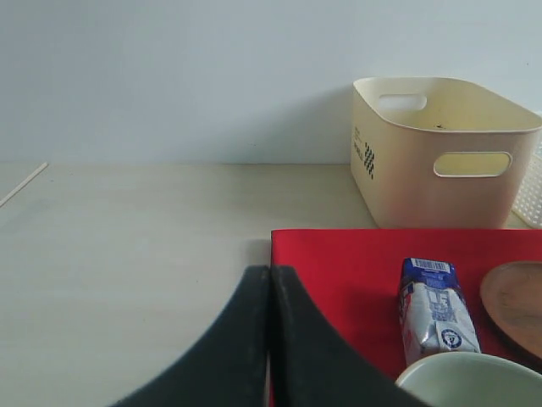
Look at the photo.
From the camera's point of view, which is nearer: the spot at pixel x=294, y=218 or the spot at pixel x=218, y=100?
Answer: spot at pixel x=294, y=218
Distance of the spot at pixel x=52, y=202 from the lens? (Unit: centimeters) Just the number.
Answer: 57.9
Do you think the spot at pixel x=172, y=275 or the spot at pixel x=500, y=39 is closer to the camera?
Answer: spot at pixel x=172, y=275
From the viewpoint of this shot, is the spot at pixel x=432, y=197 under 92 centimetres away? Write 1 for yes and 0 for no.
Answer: 1
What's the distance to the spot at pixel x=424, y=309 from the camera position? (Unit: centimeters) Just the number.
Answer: 29.7
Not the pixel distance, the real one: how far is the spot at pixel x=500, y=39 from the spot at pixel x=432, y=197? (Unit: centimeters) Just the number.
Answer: 30.3
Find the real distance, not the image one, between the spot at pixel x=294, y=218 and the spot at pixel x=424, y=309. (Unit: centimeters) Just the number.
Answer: 25.3
